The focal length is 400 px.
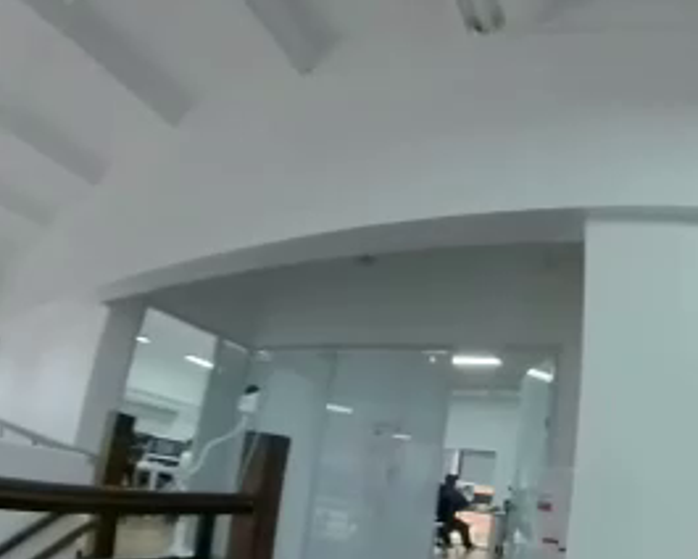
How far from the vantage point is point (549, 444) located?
2.564m

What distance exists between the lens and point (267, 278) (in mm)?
4089

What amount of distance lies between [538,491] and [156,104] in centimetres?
418.4

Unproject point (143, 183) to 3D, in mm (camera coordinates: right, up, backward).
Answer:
(-1718, 848, -3493)

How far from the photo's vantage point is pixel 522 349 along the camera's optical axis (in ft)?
9.995

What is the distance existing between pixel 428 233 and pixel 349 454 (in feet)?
8.502

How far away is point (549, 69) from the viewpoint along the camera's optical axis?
170.8 cm

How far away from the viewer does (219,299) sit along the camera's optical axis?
429.1 cm

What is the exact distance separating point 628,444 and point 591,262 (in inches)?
24.76

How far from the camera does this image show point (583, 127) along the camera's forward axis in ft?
4.737

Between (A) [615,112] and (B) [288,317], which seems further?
(B) [288,317]

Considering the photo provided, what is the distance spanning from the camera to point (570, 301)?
9.801 feet

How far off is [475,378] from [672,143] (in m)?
2.988

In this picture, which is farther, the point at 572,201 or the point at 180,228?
the point at 180,228

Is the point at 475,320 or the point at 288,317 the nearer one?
the point at 475,320

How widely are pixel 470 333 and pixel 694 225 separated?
239.5 cm

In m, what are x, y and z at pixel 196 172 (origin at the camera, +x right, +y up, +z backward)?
(-1.064, 0.759, -2.953)

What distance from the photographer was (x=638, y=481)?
80.6cm

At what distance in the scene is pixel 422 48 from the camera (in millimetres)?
2253

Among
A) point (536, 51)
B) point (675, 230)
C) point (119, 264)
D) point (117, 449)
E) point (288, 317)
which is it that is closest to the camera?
point (675, 230)

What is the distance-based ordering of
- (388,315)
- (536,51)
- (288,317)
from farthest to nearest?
(288,317) > (388,315) > (536,51)

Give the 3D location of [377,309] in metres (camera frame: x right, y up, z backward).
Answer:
(0.272, -0.287, -3.947)

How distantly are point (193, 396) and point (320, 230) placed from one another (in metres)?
3.352
